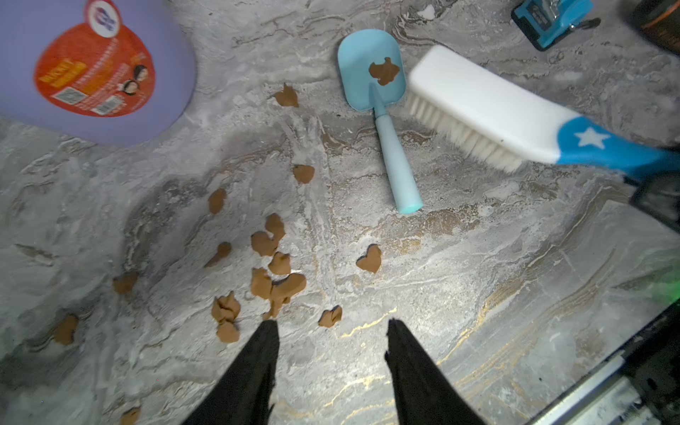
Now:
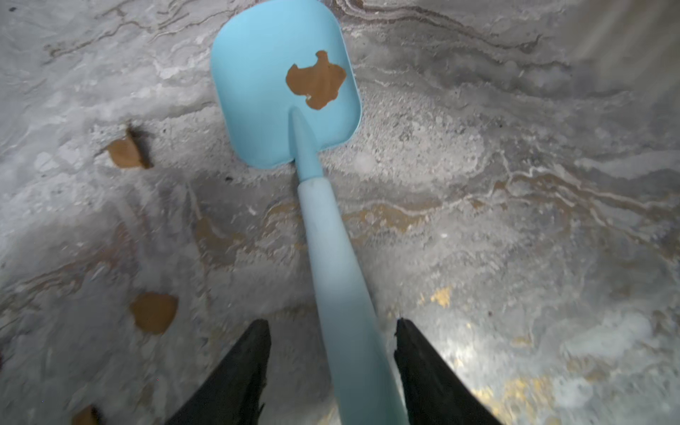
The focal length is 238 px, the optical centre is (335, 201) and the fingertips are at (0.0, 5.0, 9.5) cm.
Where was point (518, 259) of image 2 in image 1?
[469, 159]
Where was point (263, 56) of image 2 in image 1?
[359, 57]
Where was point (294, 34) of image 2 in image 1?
[375, 47]
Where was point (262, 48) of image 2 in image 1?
[359, 53]
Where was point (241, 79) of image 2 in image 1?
[348, 67]
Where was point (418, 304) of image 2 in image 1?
[425, 175]
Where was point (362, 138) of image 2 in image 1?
[403, 101]
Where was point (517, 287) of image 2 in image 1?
[468, 170]
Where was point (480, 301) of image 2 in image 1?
[452, 175]
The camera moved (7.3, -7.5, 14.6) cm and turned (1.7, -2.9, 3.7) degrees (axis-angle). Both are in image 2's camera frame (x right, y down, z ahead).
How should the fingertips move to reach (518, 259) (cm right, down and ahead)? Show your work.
Same point in image 1: (469, 159)
Lens distortion: small, but non-square pixels can throw off triangulation
Estimated depth ≈ 11.8 cm
Right of the camera ≈ 9.1 cm
Down from the camera ≈ 2.7 cm
Offset = (right, down, depth) - fingertips = (9.1, 2.7, 11.8) - (0.0, 5.0, 9.5) = (9.1, -2.3, 2.3) cm
Is that point where the fingertips would close? no
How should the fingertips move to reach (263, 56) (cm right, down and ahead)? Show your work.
Same point in image 1: (359, 57)
Lens distortion: small
With the camera's turn undone = (359, 57) rotated by (-1.7, 2.9, -3.7) degrees = (362, 64)
Disparity in x = 362 - 263 = 99 px
Pixels from centre = 362 - 335 = 27 px
Depth = (focal length · move right - pixels from centre · move ahead) / disparity = (238 · 7.3 - 27 · 14.6) / 99 = (1737.4 - 394.2) / 99 = 1343.2 / 99 = 13.6 cm
Right of the camera ≈ -4.1 cm
Down from the camera ≈ -7.7 cm
Offset = (right, down, depth) - fingertips = (-4.1, -7.7, 13.6) - (0.0, 5.0, 9.5) = (-4.1, -12.7, 4.1) cm
Is that point where the fingertips would close? no
